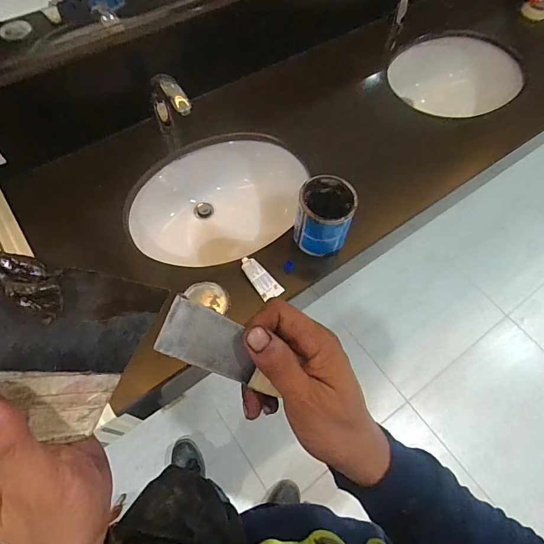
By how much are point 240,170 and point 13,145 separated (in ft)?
2.163

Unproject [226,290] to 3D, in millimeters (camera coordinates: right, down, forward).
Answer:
(-90, 37, 745)

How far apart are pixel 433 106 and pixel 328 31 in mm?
439

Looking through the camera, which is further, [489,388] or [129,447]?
[489,388]

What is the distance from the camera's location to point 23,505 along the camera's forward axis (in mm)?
177

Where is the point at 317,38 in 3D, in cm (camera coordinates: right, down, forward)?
(12.6, -65.2, 105.1)

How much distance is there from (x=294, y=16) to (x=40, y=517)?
1166mm

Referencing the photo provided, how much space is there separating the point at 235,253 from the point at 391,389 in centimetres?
90.7

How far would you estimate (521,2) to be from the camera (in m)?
1.226

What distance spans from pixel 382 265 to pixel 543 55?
3.087 feet

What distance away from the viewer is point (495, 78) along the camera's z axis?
1108mm

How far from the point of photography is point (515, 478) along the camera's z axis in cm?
140.2

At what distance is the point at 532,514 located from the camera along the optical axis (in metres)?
1.352

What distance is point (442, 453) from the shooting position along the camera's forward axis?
1370mm

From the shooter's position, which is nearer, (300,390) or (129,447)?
(300,390)

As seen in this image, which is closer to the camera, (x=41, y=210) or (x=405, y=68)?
(x=41, y=210)

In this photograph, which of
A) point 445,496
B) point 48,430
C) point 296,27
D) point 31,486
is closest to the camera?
point 31,486

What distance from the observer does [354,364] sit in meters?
1.557

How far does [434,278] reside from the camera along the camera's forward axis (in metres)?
1.639

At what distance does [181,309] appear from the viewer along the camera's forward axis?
229 mm

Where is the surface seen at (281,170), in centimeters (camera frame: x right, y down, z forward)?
(2.4, -25.1, 92.9)

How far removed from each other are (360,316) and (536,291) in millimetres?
791

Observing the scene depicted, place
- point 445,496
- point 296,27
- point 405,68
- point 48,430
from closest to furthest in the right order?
point 48,430
point 445,496
point 296,27
point 405,68
